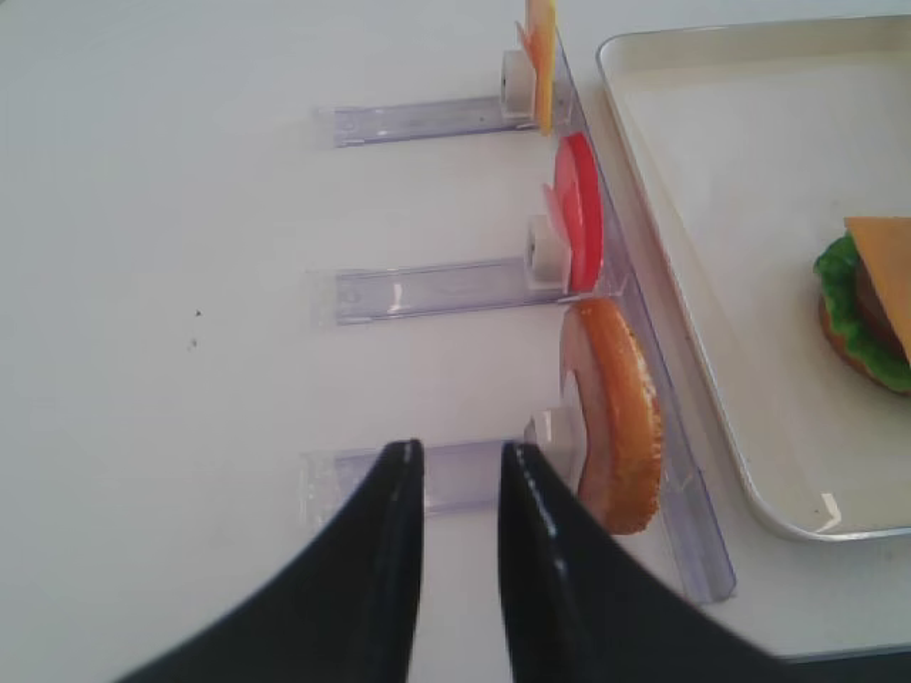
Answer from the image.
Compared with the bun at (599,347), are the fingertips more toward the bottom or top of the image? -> The fingertips are closer to the bottom edge than the bun at (599,347).
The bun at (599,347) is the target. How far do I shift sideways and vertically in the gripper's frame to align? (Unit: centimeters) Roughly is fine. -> It's 5 cm to the right and 3 cm down.
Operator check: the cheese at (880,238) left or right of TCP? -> Right, as far as I can tell.
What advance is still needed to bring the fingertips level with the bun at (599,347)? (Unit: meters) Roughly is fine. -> Roughly 0.11 m ahead of the tips.
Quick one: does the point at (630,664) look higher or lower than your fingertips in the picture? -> The point at (630,664) is lower in the picture.
